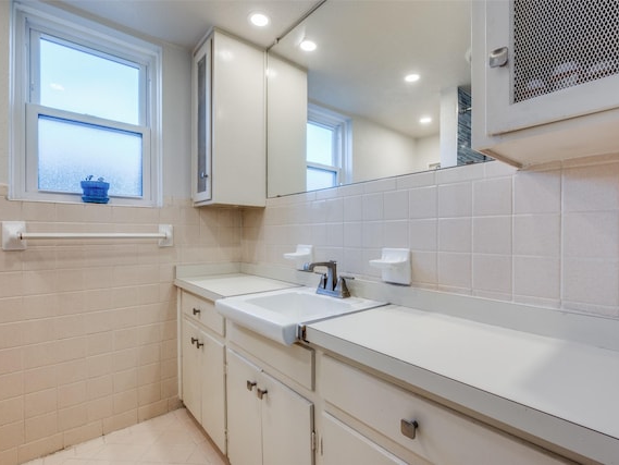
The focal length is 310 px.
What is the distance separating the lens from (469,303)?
0.97 meters

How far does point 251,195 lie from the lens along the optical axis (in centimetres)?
196

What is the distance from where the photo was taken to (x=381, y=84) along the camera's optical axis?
1.47m

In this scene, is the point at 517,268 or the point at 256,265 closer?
the point at 517,268

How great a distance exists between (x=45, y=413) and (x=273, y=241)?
1457 millimetres

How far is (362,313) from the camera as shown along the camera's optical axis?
107cm

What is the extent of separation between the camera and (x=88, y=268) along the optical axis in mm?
1761

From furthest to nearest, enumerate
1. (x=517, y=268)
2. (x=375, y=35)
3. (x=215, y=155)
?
(x=215, y=155) → (x=375, y=35) → (x=517, y=268)

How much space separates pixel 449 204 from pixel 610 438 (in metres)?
0.76

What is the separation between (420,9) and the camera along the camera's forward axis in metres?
1.24

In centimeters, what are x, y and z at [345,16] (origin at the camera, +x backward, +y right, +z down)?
(-155, 19, -109)

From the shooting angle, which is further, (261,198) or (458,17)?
(261,198)

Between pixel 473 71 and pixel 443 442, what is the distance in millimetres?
807

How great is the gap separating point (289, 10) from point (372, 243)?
1.33 metres

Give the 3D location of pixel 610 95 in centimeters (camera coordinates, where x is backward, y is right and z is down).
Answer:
(-51, 53, -24)

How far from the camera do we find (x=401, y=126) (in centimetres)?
136

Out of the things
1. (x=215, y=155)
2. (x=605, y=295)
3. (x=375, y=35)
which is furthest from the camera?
(x=215, y=155)

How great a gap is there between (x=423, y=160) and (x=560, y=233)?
53cm

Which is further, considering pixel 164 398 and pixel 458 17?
pixel 164 398

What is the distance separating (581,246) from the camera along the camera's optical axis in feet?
2.53

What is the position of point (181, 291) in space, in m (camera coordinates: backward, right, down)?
(-1.97, -0.80, 0.37)

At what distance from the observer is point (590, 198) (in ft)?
2.49

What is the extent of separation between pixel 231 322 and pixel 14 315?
113cm
